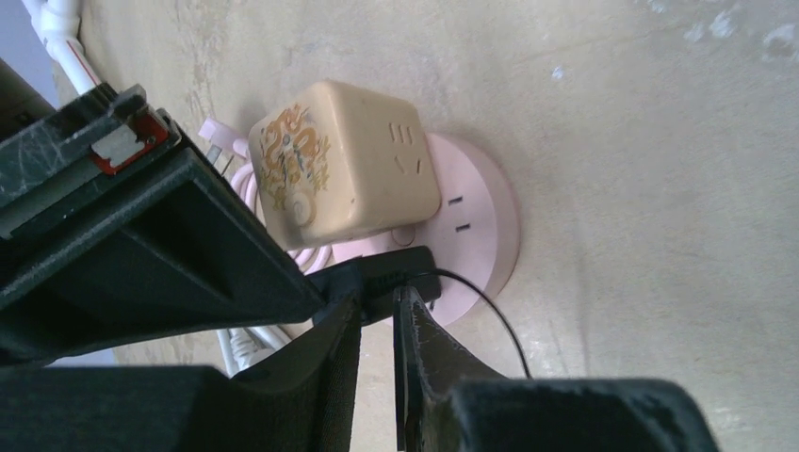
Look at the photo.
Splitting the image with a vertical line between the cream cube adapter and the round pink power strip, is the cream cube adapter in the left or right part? left
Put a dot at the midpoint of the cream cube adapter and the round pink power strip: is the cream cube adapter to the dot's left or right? left
